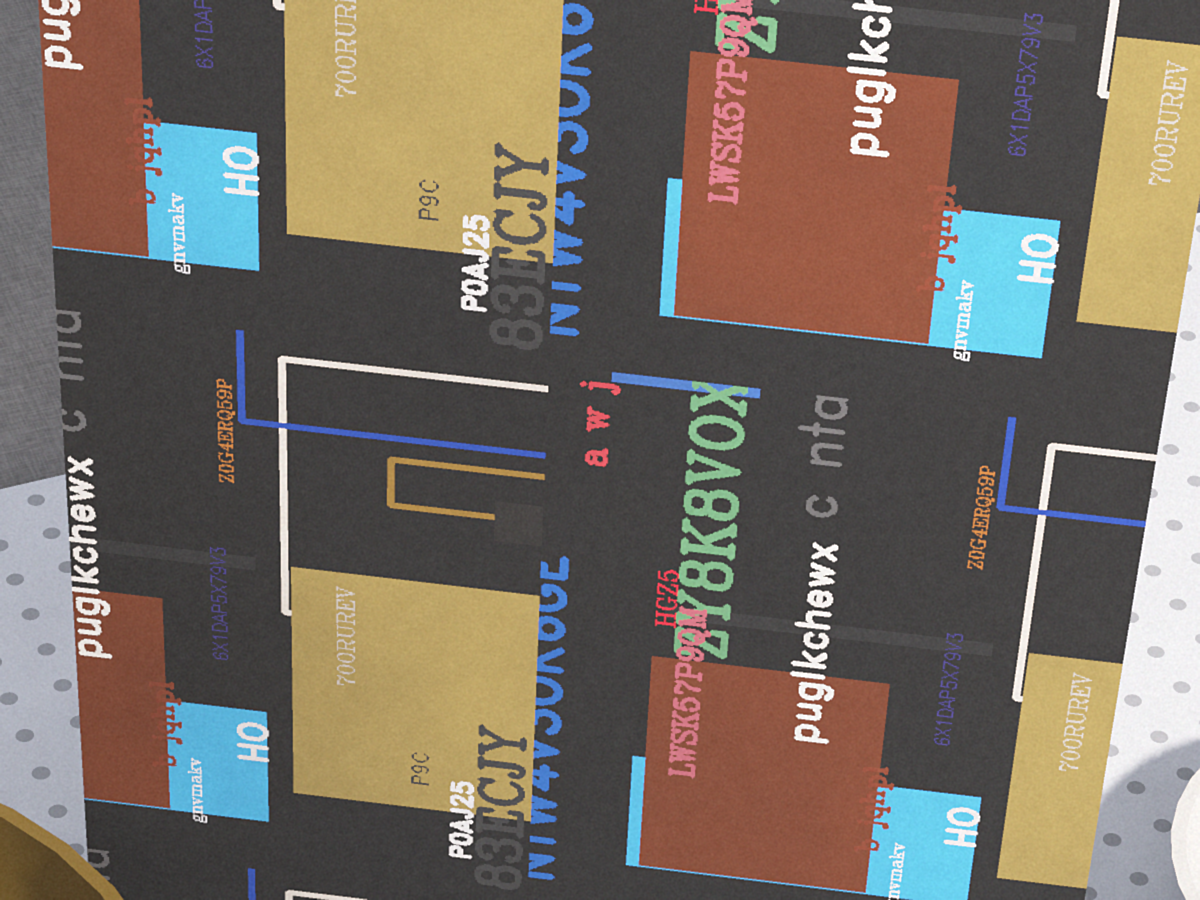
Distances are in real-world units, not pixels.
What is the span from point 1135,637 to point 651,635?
20.4 cm

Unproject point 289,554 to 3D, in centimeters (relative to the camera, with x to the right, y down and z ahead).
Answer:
(-5.5, 1.9, 75.7)

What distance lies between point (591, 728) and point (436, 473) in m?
0.064

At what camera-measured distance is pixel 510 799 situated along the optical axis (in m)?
0.789

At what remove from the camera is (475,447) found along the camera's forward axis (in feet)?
2.410

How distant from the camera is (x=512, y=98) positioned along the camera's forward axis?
68.6 centimetres

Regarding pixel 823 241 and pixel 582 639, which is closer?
pixel 823 241

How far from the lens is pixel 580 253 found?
27.73 inches

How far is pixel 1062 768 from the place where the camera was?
76.6 cm

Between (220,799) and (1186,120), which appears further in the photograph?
(220,799)

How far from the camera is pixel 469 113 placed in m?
0.689

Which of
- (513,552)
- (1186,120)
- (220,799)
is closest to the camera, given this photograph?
(1186,120)

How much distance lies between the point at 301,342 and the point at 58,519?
9.25 inches

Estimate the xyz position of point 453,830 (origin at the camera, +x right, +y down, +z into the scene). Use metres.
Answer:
(-0.028, 0.072, 0.797)

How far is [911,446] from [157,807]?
0.173m

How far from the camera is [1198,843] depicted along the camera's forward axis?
85.6 centimetres

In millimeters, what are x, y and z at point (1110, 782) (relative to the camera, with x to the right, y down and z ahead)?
(108, 70, 896)

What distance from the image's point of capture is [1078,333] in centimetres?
70.2

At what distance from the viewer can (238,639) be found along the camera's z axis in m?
0.772

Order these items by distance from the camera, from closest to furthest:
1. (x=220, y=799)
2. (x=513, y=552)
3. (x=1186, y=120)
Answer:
(x=1186, y=120)
(x=513, y=552)
(x=220, y=799)

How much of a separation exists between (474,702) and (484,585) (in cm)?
2.9

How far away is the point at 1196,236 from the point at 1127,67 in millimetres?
381

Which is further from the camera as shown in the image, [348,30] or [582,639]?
[582,639]
